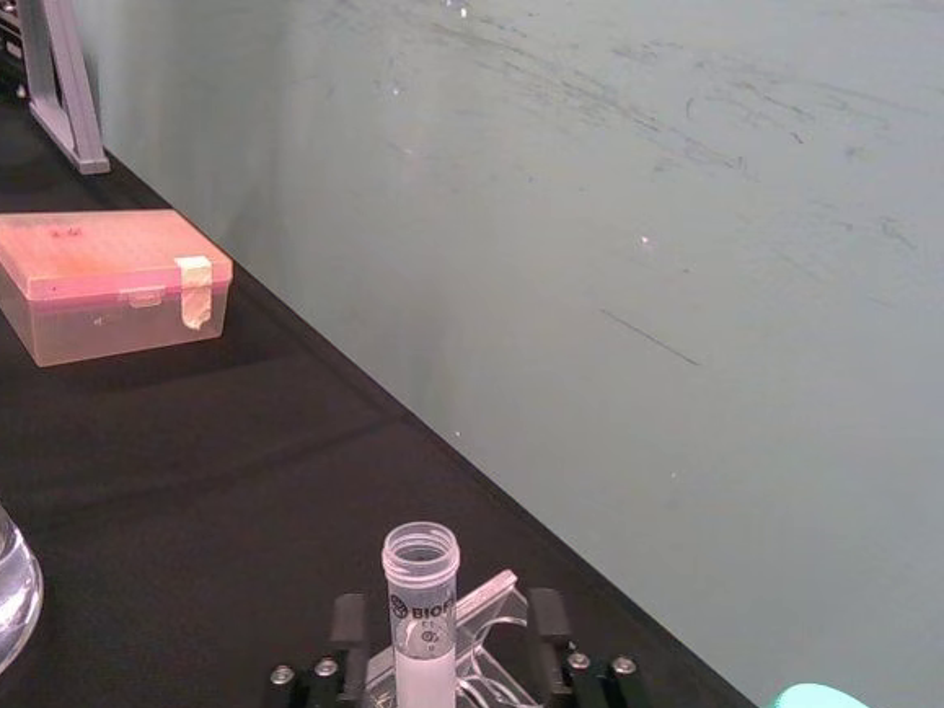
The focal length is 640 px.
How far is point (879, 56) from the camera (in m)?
0.471
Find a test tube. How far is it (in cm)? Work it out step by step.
Pixel: (419, 550)
Edges: (391, 638), (456, 632)
Apparent size = sqrt((456 - 391)^2 + (638 - 632)^2) = 65 px
True size ≈ 1.6 cm
Depth = focal length * true size / apparent size = 640 * 1.6 / 65 = 15.8 cm
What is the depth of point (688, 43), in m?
0.558
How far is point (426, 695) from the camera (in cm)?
16.2
